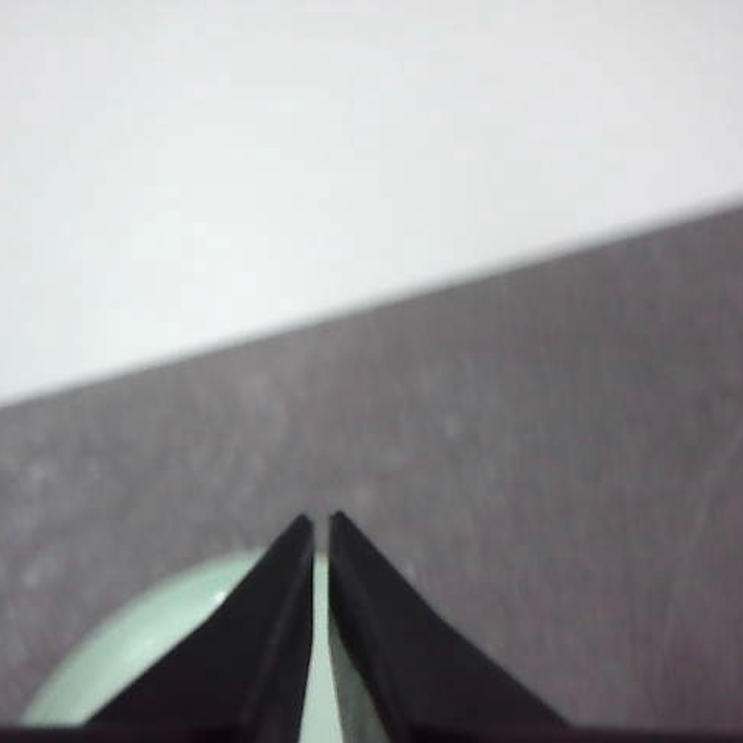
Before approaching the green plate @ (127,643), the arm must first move 4 in left and 8 in down.
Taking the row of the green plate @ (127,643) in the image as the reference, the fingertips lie above it.
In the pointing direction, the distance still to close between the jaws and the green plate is 8 in.
